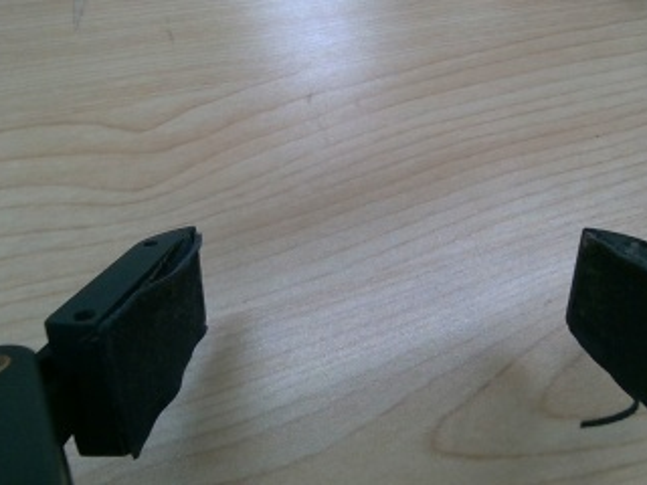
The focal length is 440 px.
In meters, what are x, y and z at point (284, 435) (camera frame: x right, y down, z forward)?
(-0.009, 0.044, 0.101)

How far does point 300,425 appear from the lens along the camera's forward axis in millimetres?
102

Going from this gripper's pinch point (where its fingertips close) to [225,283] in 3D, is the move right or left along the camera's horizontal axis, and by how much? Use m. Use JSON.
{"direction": "left", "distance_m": 0.041}

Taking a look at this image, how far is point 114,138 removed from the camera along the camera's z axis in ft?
0.48

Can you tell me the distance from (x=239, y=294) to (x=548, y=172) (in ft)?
0.34

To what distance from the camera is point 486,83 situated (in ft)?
0.53

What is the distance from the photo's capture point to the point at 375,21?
181 millimetres

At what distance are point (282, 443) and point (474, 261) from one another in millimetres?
70

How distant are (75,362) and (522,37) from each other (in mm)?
192

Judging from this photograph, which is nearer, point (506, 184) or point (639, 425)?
point (639, 425)

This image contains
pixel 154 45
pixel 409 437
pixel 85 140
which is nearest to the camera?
pixel 409 437

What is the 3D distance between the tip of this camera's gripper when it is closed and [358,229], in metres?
0.02

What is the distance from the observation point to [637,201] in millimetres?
134

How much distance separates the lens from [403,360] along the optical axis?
4.31 inches

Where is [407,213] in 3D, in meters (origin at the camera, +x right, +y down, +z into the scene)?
(0.025, -0.009, 0.132)

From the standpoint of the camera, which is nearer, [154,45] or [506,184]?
[506,184]

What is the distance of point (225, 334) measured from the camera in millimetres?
113

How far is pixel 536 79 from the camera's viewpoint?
0.534 feet

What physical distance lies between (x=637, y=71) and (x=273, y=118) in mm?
143

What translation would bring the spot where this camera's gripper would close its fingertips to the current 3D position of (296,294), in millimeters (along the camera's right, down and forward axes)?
(-21, 6, 6)

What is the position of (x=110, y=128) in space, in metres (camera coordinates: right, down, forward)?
(-0.071, -0.038, 0.150)

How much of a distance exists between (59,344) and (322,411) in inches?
2.40

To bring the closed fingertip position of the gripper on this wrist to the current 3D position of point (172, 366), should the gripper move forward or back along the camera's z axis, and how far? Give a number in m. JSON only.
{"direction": "back", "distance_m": 0.034}

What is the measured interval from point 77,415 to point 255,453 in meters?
0.05

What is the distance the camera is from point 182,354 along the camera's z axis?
8.3 centimetres

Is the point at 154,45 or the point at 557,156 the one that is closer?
the point at 557,156

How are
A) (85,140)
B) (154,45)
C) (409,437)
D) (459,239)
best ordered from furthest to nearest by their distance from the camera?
(154,45), (85,140), (459,239), (409,437)
